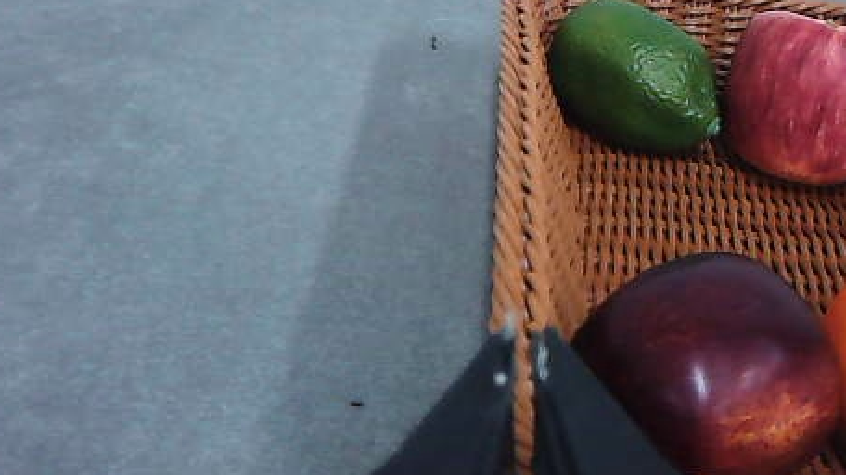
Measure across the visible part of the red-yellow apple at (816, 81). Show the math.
Actual span ≈ 6.5 cm
Opposite edges: (798, 181), (827, 22)
Span in pixels = sqrt((827 - 798)^2 + (181 - 22)^2) = 162 px
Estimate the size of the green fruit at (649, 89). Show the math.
Actual span ≈ 8.0 cm
Opposite edges: (557, 33), (716, 129)
Span in pixels = sqrt((716 - 557)^2 + (129 - 33)^2) = 186 px
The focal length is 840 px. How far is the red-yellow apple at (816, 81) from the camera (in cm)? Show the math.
Depth = focal length * actual span / span in pixels = 840 * 6.5 / 162 = 33.7 cm
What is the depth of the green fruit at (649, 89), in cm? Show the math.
Depth = focal length * actual span / span in pixels = 840 * 8.0 / 186 = 36.1 cm
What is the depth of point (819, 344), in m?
0.21
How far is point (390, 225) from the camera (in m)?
0.33
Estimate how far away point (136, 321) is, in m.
0.27
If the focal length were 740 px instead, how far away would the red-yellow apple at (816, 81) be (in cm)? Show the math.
Depth = focal length * actual span / span in pixels = 740 * 6.5 / 162 = 29.7 cm
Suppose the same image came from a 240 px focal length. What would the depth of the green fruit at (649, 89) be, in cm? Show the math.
Depth = focal length * actual span / span in pixels = 240 * 8.0 / 186 = 10.3 cm
